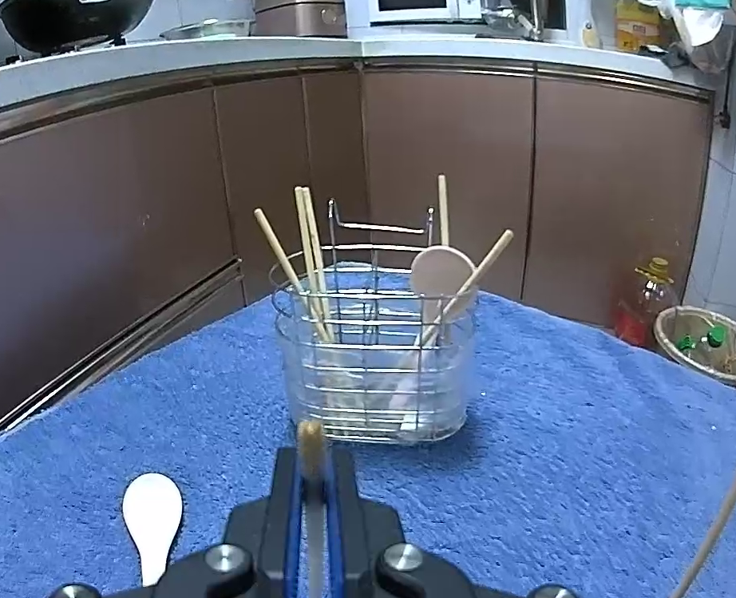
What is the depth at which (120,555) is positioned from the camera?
0.878ft

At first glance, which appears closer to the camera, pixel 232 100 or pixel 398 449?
pixel 398 449

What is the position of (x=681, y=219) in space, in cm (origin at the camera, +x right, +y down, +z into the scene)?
(78.7, -20.9, 103.0)

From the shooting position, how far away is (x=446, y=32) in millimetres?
1535

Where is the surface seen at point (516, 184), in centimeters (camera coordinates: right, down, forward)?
(37.8, -29.2, 118.0)

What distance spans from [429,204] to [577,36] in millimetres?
832

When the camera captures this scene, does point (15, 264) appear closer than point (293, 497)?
No

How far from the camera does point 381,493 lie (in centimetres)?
33.2

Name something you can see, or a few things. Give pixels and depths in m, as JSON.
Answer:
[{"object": "white spoon", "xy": [152, 524], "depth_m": 0.284}, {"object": "chopstick", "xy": [312, 447], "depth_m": 0.116}, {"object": "blue towel", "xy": [562, 475], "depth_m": 0.340}]

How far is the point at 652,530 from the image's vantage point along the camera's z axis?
0.282m

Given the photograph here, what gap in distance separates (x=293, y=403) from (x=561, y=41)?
1585 millimetres

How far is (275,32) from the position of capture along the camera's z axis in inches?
57.36

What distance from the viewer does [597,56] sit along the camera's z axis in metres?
0.948

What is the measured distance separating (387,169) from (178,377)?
981mm

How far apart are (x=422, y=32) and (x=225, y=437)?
5.366 ft

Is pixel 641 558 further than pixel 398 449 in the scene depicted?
No

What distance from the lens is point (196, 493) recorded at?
1.068 ft

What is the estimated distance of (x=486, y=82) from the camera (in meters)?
1.092
